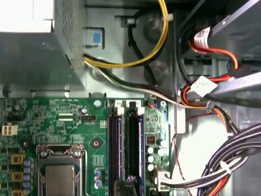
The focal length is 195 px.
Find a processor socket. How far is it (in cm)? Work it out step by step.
Position in the image: (60, 180)
Endpoints: (45, 181), (75, 181)
Size in the image = 75 - 45 = 30 px
True size: about 3.0 cm
Depth = focal length * true size / size in the image = 195 * 3.0 / 30 = 19.5 cm
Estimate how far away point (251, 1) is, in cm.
12.0
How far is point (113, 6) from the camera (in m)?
0.226
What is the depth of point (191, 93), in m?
0.189
